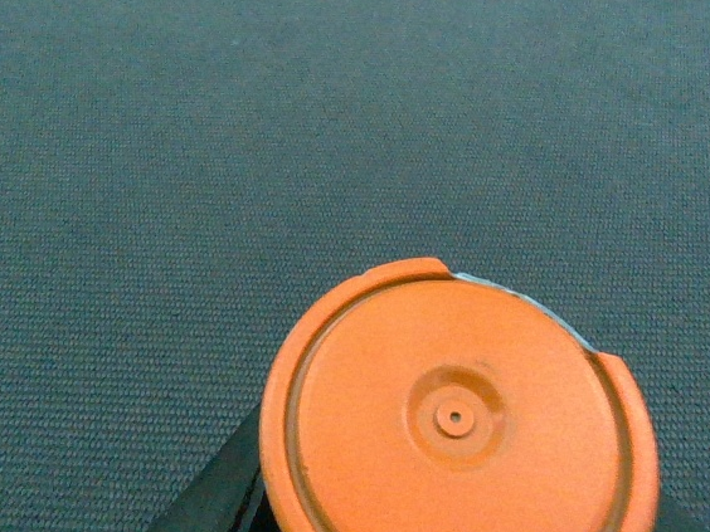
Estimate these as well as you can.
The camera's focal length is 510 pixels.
depth reading for the surface at (622, 89):
24.1 cm
camera-to-surface at (405, 167) distance:
20.4 cm
the surface at (681, 8) depth:
29.4 cm
nearer to lens (the surface at (229, 521) / the surface at (122, 394)):
the surface at (229, 521)
straight-line distance the surface at (165, 94) to the surface at (560, 359):
22.3 cm
range to the surface at (165, 94):
23.5 cm
